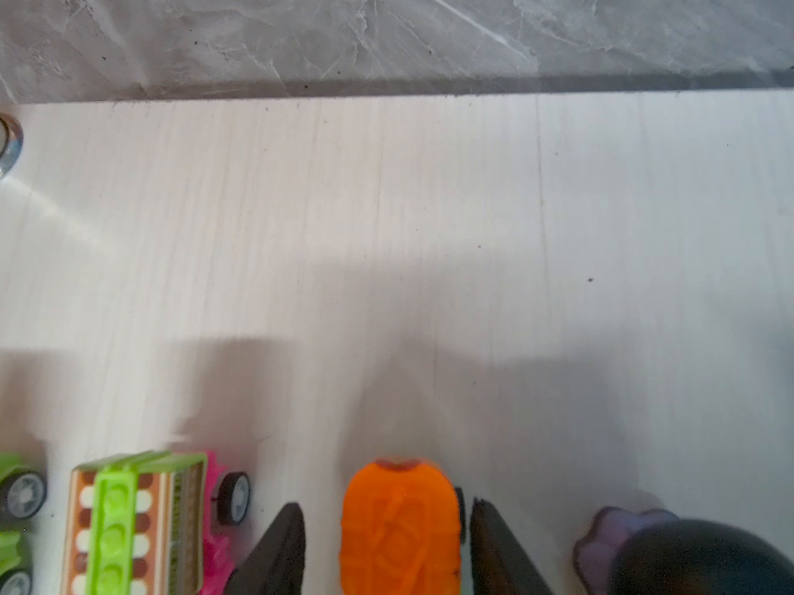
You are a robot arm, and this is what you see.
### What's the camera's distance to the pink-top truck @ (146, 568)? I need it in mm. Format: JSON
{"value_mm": 83}

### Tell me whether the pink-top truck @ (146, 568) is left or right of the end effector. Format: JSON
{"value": "left"}

